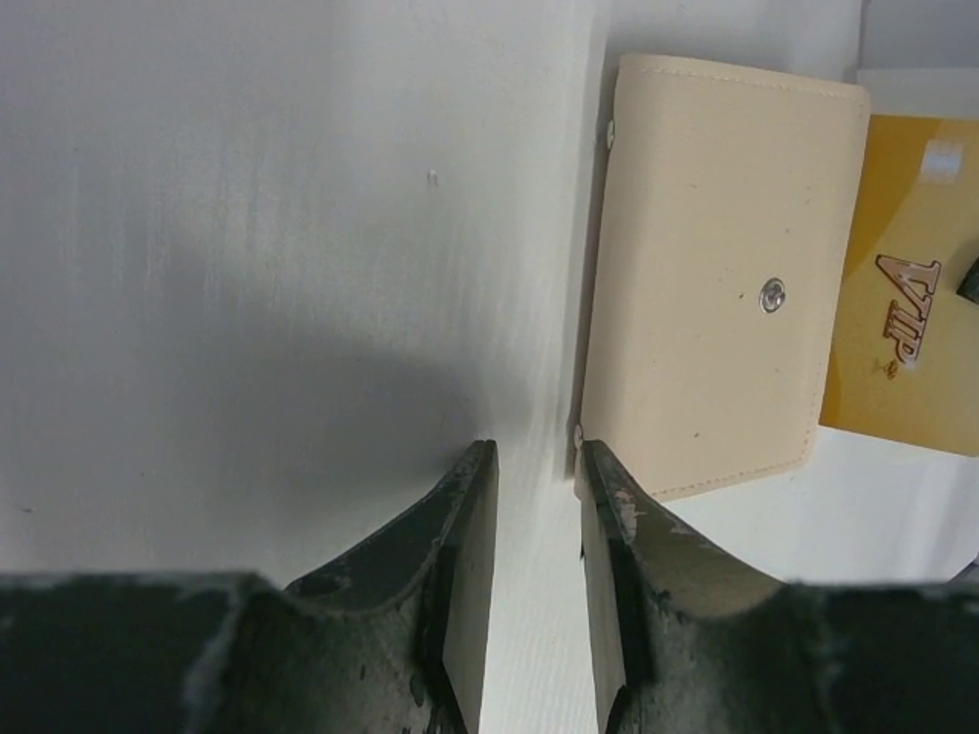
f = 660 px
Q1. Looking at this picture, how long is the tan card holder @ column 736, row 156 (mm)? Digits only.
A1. 105

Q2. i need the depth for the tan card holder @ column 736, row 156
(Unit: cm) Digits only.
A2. 15.3

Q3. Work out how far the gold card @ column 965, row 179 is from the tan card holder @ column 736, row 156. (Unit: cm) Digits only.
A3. 6.0

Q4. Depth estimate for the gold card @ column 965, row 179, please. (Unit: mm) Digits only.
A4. 162

